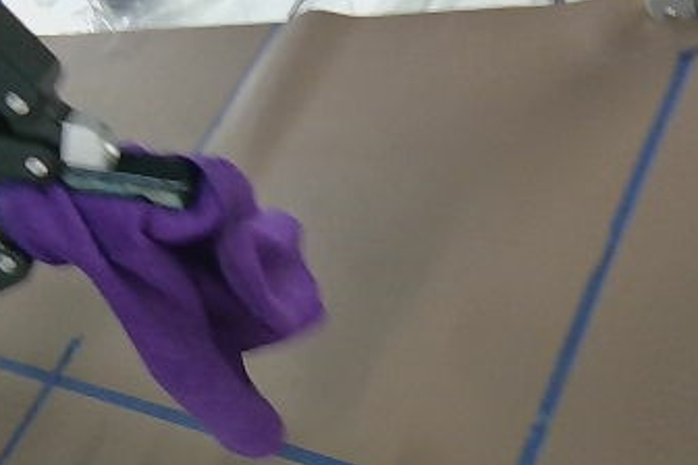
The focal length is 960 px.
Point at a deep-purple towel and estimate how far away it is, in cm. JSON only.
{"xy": [208, 281], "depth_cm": 30.3}
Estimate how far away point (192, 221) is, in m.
0.279
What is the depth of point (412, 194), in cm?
68.6
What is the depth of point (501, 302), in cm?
59.4
